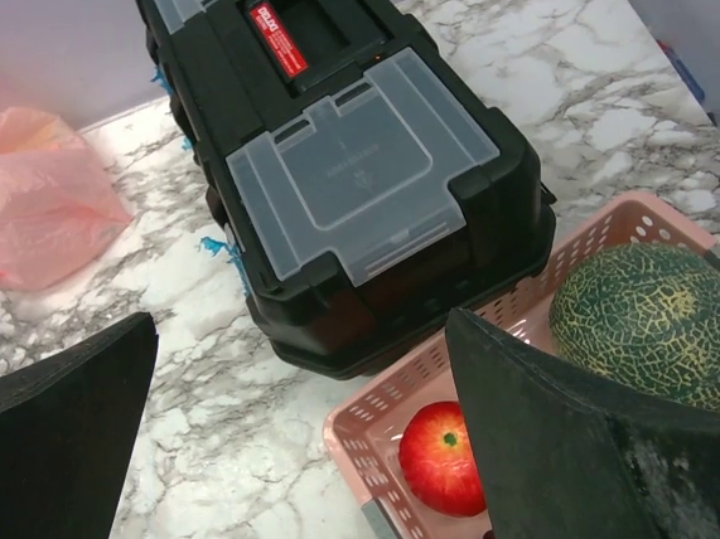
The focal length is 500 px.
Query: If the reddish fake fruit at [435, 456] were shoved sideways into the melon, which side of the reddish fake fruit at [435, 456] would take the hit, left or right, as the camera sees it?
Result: right
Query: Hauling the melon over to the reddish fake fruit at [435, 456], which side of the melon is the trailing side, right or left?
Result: right
